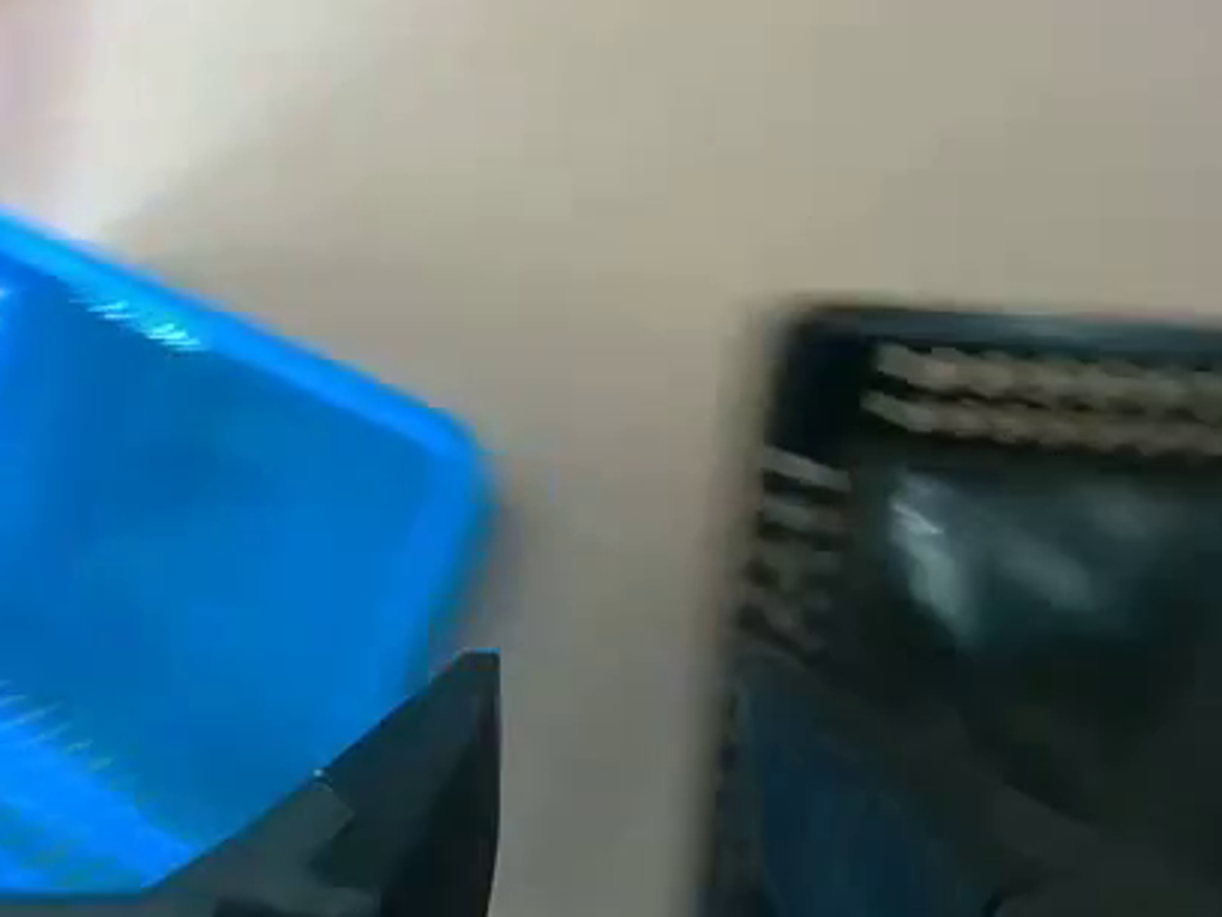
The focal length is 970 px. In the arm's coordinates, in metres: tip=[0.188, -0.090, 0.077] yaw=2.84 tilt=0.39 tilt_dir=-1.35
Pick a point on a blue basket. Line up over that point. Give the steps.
Blue basket: pixel (46, 546)
Spot straight below the gripper: (678, 608)
Gap right in the image ~ -0.154 m
Gap up in the image ~ 0.014 m
Image right, in the arm's axes = (cos(yaw), sin(yaw)) = (cos(2.84), sin(2.84)) = (-0.955, 0.297)
Image up, in the arm's axes = (-sin(yaw), cos(yaw)) = (-0.297, -0.955)
Move = gap right * image right + gap up * image up = -0.154 * (-0.955, 0.297) + 0.014 * (-0.297, -0.955) = (0.143, -0.059) m
Target = tip + move = (0.188, -0.090) + (0.143, -0.059) = (0.331, -0.149) m
Distance to move = sqrt(0.143**2 + (-0.059)**2) = 0.155 m
Lined up before moving (within 0.02 m)? 0.155 >= 0.02, so no
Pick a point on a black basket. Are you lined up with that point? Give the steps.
Black basket: pixel (1124, 576)
Spot straight below the gripper: (678, 608)
Gap right in the image ~ 0.087 m
Gap up in the image ~ 0.008 m
Image right, in the arm's axes = (cos(yaw), sin(yaw)) = (cos(2.84), sin(2.84)) = (-0.955, 0.297)
Image up, in the arm's axes = (-sin(yaw), cos(yaw)) = (-0.297, -0.955)
Move = gap right * image right + gap up * image up = 0.087 * (-0.955, 0.297) + 0.008 * (-0.297, -0.955) = (-0.085, 0.018) m
Target = tip + move = (0.188, -0.090) + (-0.085, 0.018) = (0.103, -0.072) m
Distance to move = sqrt((-0.085)**2 + 0.018**2) = 0.087 m
Lined up (within 0.02 m)? 0.087 >= 0.02, so no
